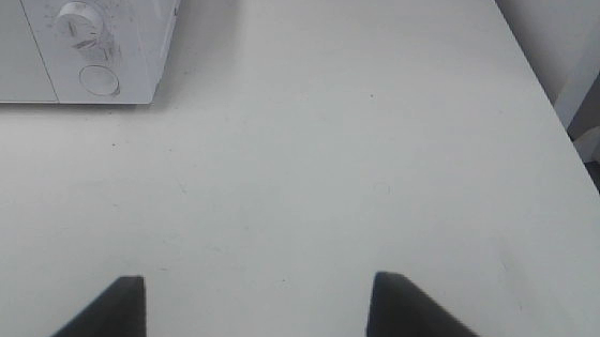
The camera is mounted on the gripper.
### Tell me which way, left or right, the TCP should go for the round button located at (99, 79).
Left

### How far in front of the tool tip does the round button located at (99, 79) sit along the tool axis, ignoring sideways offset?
408 millimetres

